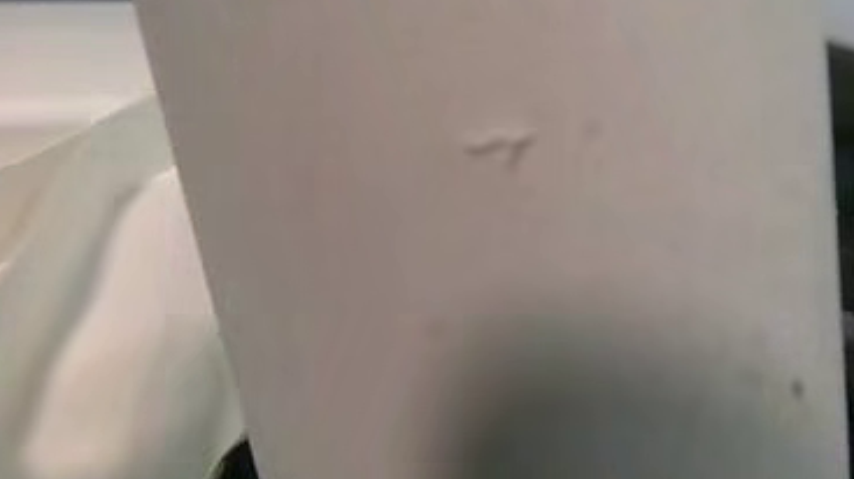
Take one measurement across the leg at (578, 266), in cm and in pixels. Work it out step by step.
Physical size: about 3.9 cm
Edges: (213, 289), (835, 250)
Apparent size = sqrt((835 - 213)^2 + (289 - 250)^2) = 623 px
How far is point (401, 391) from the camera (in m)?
0.054
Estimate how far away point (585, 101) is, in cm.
5.2
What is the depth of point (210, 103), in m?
0.055
